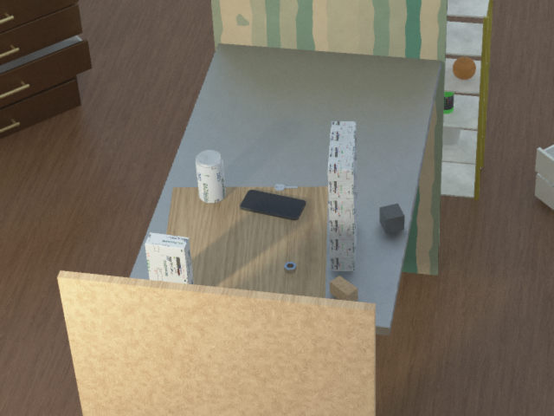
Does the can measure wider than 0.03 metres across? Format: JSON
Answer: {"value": true}
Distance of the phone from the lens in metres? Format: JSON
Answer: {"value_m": 3.79}
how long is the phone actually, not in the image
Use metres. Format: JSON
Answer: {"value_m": 0.15}
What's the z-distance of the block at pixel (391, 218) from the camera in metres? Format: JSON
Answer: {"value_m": 3.68}
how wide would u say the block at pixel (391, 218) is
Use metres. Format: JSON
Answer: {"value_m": 0.06}
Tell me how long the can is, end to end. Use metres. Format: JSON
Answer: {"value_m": 0.13}
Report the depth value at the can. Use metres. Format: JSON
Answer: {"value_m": 3.75}
